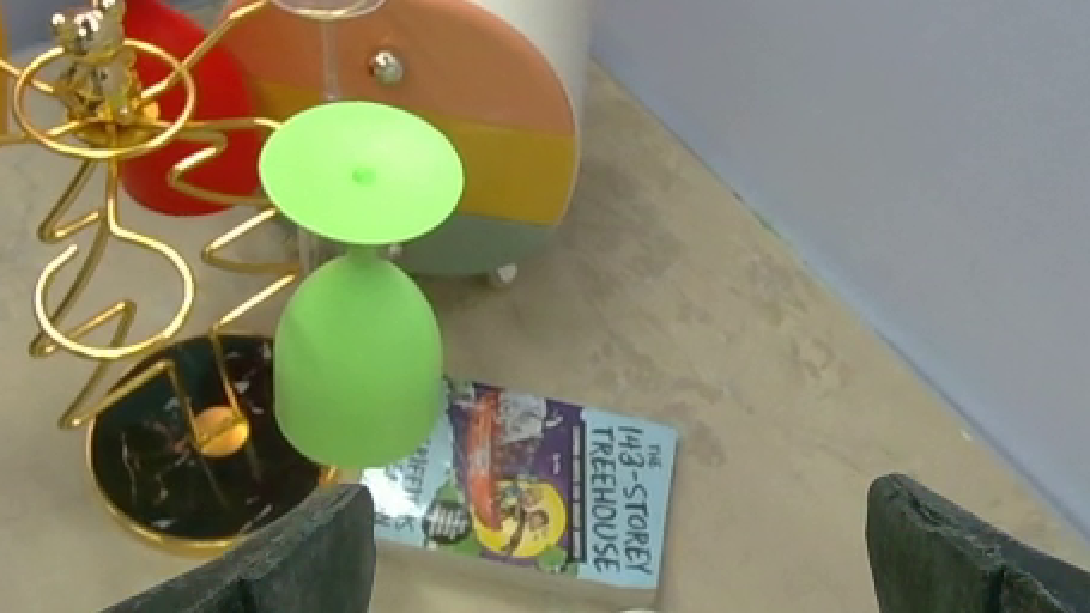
Scanning the image from left to right, is the book passed before the disc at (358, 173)?
no
Which way, left or right, should the view swing so the shot moves off the disc and onto the book?
right
If the disc were moved to exactly where the book is, would it look smaller in the photo?
yes
If the camera were focused on the disc, would switching to the book mean focusing farther away?
yes
If the photo is trimmed a little at a time from the bottom, which of the book or the disc gets cut off first?
the book
Suppose a haze effect is added that grows stronger toward the bottom of the picture; which of the book or the disc looks hazier?
the book
